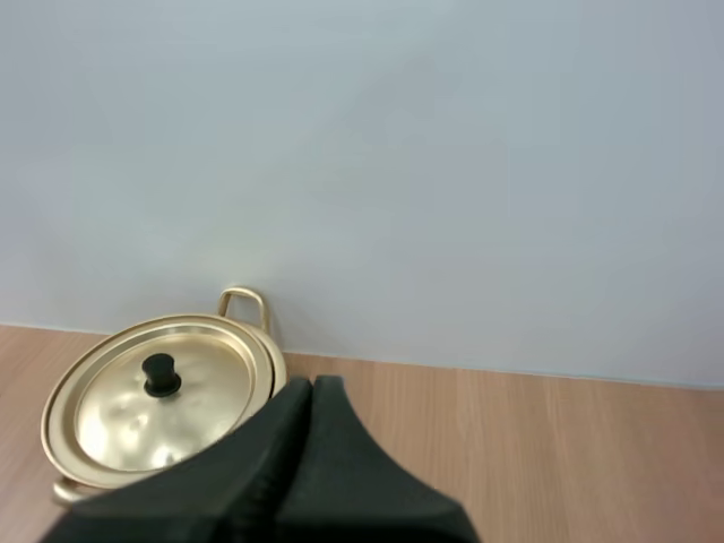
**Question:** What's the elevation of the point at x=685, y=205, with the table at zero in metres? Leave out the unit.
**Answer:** 0.195

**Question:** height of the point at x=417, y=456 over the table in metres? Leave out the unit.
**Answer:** 0.000

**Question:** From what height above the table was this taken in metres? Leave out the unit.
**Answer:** 0.357

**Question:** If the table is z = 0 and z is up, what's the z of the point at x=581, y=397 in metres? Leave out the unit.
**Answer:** 0.000

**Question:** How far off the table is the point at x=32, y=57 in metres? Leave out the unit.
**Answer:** 0.297

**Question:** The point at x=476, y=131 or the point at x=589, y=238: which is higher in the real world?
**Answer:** point at x=476, y=131

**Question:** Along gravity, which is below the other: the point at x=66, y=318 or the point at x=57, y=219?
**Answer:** point at x=66, y=318

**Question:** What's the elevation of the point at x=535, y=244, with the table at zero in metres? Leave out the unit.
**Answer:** 0.157

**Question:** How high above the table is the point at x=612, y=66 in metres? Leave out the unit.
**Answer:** 0.285

